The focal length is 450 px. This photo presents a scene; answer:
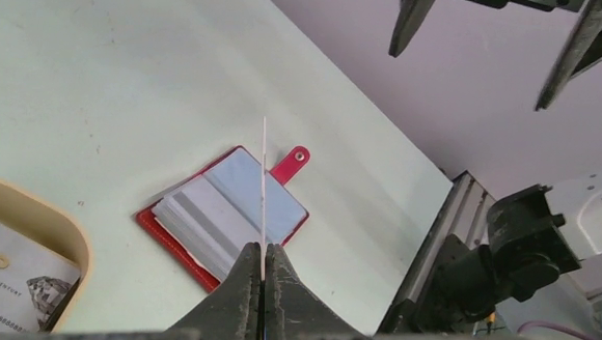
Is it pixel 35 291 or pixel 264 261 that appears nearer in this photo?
pixel 264 261

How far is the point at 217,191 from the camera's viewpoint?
1.295 feet

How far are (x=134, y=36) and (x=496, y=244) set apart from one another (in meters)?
0.438

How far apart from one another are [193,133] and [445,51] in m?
0.473

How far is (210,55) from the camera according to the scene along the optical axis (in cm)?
55.1

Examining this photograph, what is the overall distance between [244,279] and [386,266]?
410mm

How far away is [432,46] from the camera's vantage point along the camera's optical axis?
2.445 ft

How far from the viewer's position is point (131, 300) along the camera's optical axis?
11.70 inches

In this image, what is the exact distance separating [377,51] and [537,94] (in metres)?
0.256

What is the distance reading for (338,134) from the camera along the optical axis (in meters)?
0.614

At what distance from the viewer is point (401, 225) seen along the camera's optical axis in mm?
565

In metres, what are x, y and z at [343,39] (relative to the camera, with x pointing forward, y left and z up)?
(0.800, -0.071, 0.225)

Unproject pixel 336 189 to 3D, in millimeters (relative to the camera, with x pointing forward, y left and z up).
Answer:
(531, -41, -23)

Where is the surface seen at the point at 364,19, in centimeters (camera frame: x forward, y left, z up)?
(77.5, -10.5, 25.2)

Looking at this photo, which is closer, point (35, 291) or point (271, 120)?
point (35, 291)

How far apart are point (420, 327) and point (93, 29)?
451 millimetres

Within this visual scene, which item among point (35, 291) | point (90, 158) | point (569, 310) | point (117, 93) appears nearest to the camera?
point (35, 291)

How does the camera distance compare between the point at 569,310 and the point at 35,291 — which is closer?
the point at 35,291

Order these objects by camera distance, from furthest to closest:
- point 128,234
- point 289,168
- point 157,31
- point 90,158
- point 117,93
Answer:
point 157,31
point 289,168
point 117,93
point 90,158
point 128,234

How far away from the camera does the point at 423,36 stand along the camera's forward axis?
747 mm

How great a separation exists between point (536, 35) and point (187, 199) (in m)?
0.578

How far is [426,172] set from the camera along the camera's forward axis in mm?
699

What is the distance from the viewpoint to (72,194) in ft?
1.054
